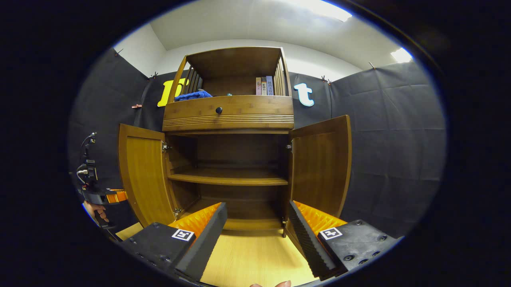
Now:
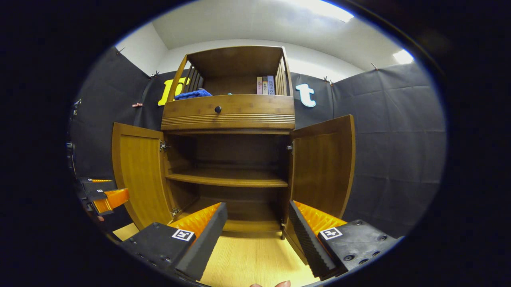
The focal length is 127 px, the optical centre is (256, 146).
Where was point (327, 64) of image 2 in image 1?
[325, 64]
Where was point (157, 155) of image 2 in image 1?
[159, 156]
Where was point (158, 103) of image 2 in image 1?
[157, 105]
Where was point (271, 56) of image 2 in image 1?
[269, 57]
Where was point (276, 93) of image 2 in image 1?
[275, 93]
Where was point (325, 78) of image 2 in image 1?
[323, 77]
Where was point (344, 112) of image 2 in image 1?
[342, 111]
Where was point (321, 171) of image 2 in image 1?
[320, 169]
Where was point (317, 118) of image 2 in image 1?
[316, 117]
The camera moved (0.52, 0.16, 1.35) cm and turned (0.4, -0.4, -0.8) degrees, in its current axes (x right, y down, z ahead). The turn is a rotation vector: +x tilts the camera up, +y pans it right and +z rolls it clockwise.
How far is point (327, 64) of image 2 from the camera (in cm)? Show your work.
In image 1: (325, 64)
Lens distortion: too large to triangulate
Estimated depth ≈ 116.1 cm
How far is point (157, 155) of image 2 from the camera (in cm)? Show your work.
In image 1: (159, 156)
Lens distortion: too large to triangulate
Estimated depth ≈ 42.0 cm
